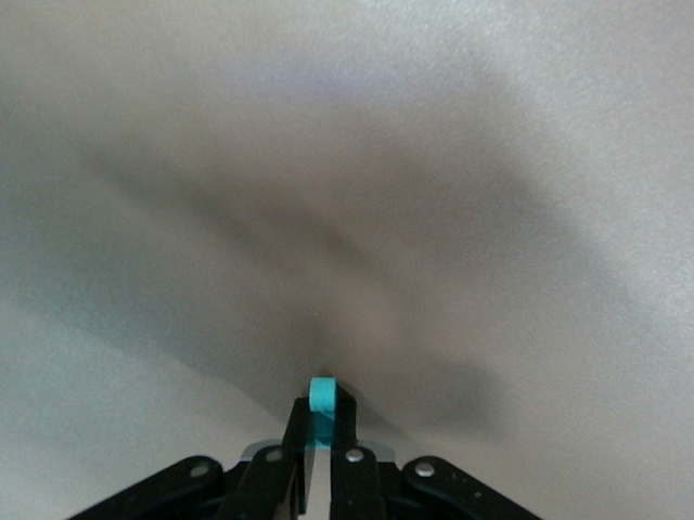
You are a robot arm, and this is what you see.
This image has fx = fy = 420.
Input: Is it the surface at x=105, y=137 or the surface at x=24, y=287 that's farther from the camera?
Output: The surface at x=24, y=287.
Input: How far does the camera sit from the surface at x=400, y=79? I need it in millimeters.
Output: 112 mm.
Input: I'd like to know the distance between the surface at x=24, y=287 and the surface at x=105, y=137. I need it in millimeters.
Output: 70 mm.
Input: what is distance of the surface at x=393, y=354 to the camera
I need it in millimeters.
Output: 150 mm.
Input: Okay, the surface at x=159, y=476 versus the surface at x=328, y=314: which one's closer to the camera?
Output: The surface at x=159, y=476.
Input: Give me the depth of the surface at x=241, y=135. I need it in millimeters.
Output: 122 mm.
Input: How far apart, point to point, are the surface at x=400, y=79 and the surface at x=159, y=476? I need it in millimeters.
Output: 121 mm.
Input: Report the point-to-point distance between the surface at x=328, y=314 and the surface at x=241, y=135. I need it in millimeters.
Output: 64 mm.
